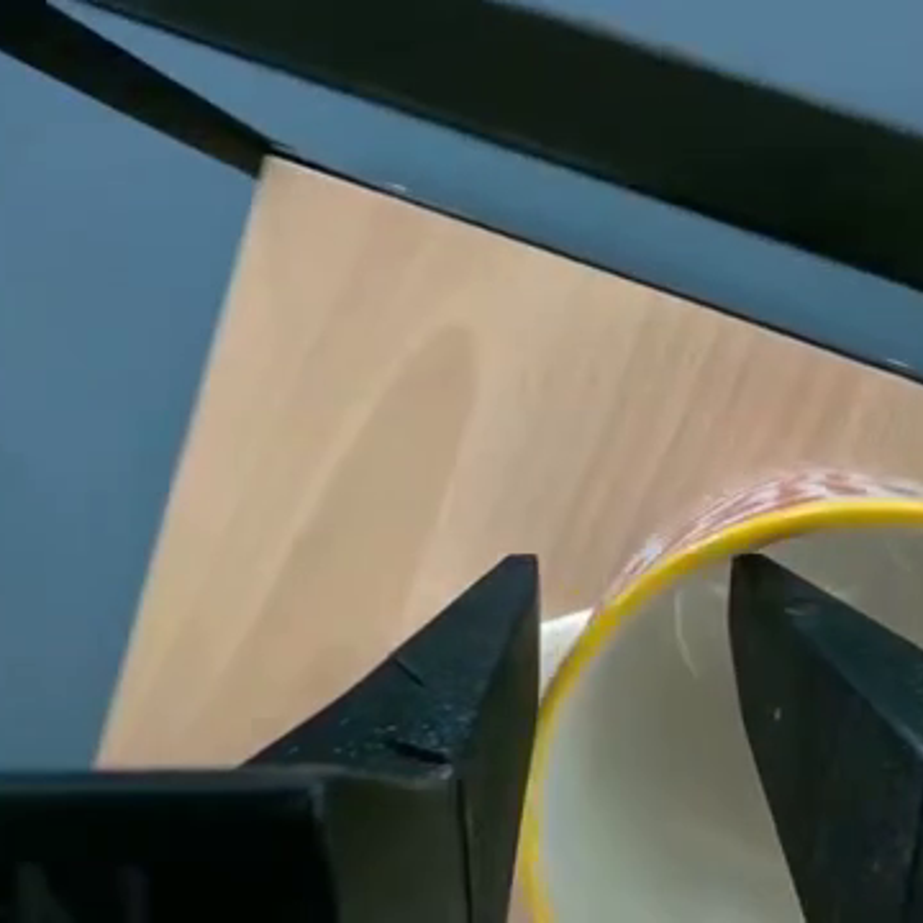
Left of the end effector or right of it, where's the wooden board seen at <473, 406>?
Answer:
left
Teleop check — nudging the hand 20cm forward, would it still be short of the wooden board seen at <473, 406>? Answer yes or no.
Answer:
no
